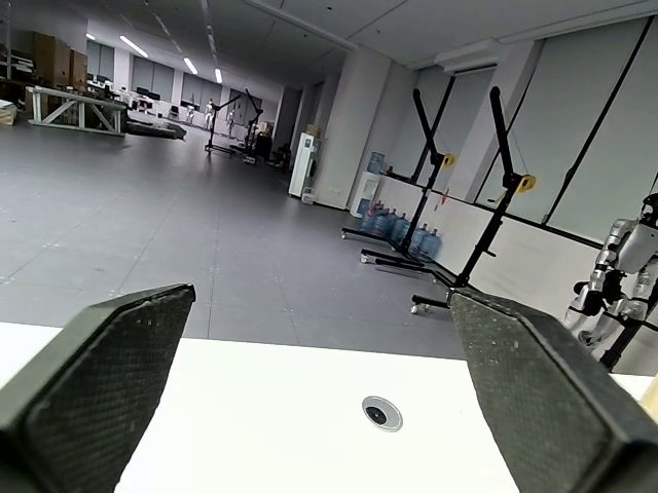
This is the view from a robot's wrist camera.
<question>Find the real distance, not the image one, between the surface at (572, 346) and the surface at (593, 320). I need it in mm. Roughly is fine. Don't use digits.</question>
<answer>Two thousand four hundred seventeen millimetres</answer>
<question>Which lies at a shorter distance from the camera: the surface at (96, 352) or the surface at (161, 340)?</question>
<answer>The surface at (96, 352)</answer>
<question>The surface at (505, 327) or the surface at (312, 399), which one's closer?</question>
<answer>The surface at (505, 327)</answer>
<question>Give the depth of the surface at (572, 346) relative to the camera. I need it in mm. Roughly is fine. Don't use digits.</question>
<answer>Sixty-one millimetres</answer>
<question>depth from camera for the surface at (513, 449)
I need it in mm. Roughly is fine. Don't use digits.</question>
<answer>Sixty-seven millimetres</answer>
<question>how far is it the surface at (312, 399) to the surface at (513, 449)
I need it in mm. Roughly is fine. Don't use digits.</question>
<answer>Three hundred eighty-two millimetres</answer>
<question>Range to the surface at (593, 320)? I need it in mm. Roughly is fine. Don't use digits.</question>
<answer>One thousand eight hundred eighty-eight millimetres</answer>
